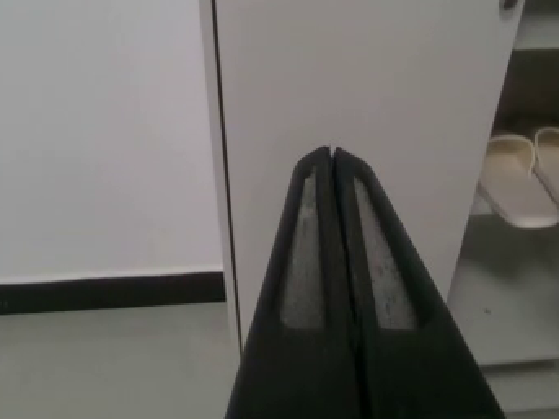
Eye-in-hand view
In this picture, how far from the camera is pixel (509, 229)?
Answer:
Approx. 80.4 centimeters
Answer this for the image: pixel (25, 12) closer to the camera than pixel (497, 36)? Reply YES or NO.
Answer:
NO
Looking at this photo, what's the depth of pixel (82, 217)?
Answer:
Approx. 73.8 centimeters
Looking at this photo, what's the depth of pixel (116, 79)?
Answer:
Approx. 62.3 centimeters
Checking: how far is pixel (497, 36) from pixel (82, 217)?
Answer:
Approx. 57.4 centimeters
